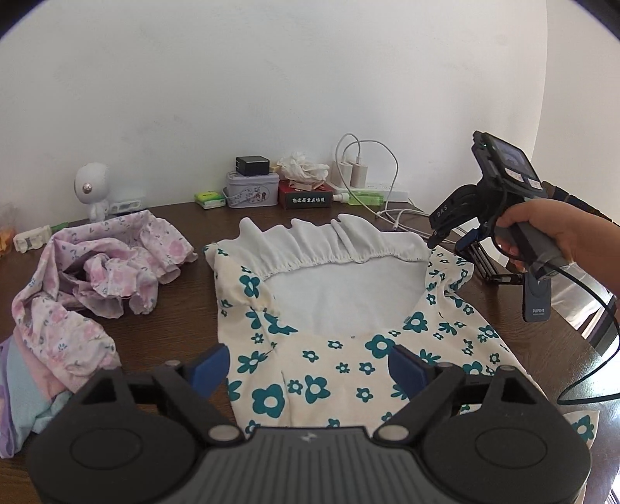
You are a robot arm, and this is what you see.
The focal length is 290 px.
1. Tell me how far into the scene the small white robot toy @ <90, 190> sits, measured from the camera. Tell me briefly.
Close to 38.9 cm.
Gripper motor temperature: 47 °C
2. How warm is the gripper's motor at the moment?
47 °C
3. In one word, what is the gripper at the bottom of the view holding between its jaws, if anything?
Nothing
4. At what distance from the camera does point <205, 228> appear? Tell me briefly.
Maybe 47.5 cm.
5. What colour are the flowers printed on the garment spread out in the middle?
Teal green
6. How much distance separates the camera from point <520, 346>? Tell me briefly.
Somewhere near 29.8 cm.
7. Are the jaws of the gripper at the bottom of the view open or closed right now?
Open
8. Check if point <240, 404> is closer to camera than the brown table @ <186, 310>.
Yes
